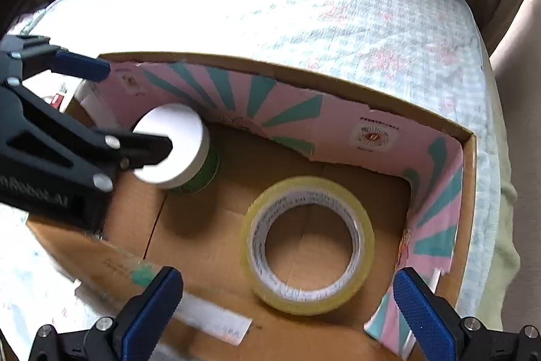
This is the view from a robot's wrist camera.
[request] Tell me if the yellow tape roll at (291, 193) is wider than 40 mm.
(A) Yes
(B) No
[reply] (A)
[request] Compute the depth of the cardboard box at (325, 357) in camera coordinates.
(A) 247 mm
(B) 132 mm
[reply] (B)
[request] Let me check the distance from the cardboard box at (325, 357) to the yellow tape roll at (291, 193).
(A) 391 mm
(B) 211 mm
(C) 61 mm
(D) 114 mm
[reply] (D)
